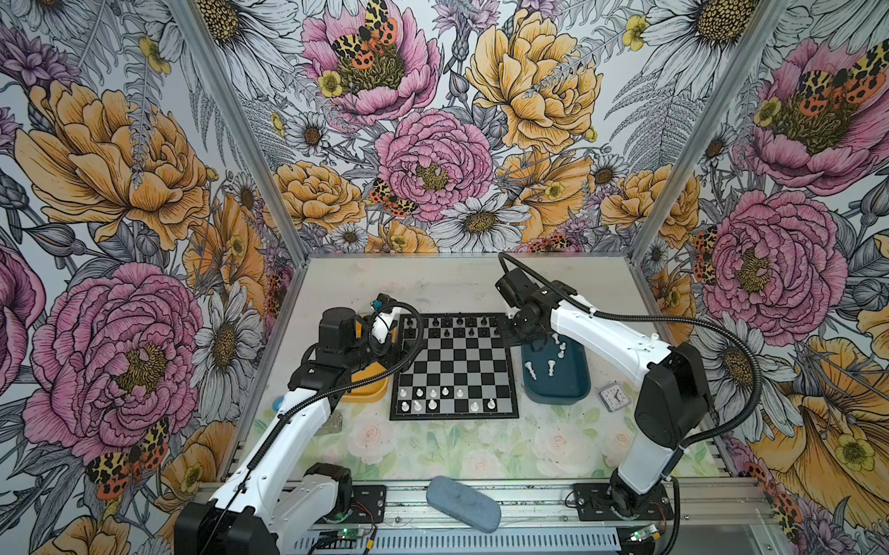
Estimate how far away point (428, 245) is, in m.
1.252
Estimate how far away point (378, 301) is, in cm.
67.7
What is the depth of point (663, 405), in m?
0.459
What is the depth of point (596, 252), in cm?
128.3
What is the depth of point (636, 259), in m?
1.266
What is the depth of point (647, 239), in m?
1.200
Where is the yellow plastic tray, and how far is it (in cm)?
(372, 392), 85.5 cm
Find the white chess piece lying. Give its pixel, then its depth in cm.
(528, 363), 95.3 cm
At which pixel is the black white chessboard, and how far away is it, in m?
(463, 370), 0.940 m
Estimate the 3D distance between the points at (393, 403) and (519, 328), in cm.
38.0
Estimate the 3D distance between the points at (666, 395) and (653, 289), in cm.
84.9
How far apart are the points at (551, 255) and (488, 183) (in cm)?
40.0
